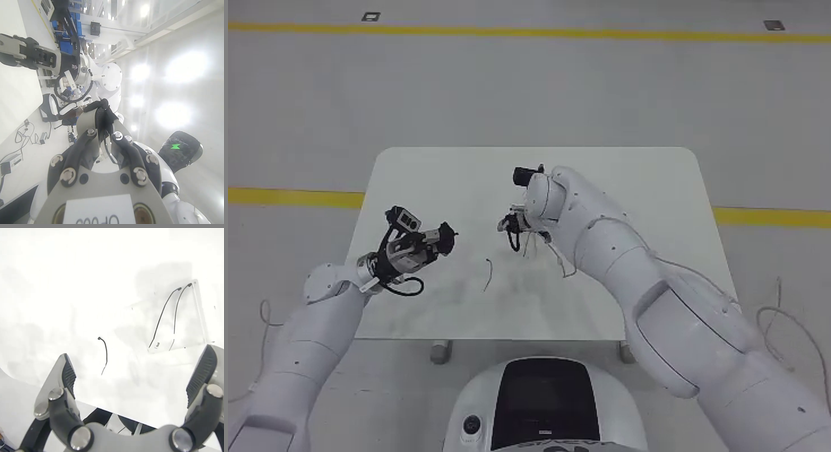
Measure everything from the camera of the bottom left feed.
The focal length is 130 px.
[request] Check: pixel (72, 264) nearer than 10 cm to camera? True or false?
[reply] false
